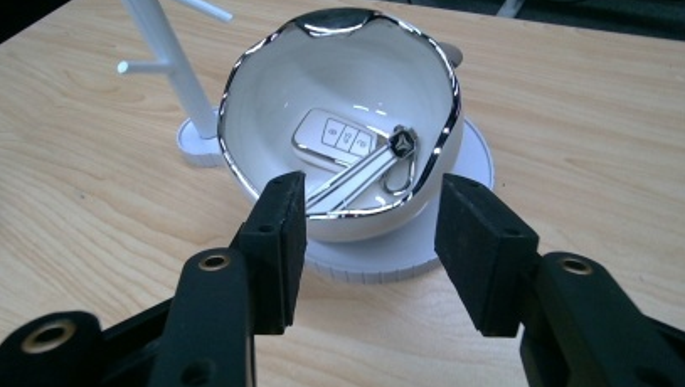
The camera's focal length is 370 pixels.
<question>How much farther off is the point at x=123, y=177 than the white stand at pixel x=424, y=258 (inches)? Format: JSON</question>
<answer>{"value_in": 3.6}</answer>
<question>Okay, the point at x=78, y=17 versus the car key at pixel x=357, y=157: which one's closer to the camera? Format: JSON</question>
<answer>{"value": "car key at pixel x=357, y=157"}</answer>
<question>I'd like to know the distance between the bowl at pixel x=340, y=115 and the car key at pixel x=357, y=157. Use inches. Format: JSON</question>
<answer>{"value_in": 1.5}</answer>
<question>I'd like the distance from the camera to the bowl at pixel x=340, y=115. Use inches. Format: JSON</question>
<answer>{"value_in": 10.1}</answer>
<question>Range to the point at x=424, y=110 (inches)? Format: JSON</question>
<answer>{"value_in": 8.9}</answer>
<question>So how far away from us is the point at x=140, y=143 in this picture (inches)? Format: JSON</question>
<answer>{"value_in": 13.1}</answer>
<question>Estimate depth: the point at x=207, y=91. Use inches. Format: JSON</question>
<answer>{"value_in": 14.4}</answer>
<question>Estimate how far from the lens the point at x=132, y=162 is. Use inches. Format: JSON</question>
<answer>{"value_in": 12.6}</answer>
